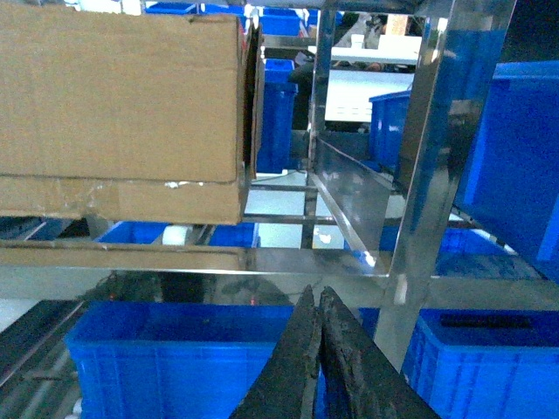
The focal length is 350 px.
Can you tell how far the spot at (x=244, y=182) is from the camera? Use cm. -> 37.8 centimeters
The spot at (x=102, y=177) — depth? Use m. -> 0.337 meters
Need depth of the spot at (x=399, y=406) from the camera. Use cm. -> 6.0 centimeters
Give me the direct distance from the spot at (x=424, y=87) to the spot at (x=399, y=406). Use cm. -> 23.9 centimeters
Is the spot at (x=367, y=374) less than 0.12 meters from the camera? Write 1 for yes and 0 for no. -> 1
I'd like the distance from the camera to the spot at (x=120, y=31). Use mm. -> 299 millimeters
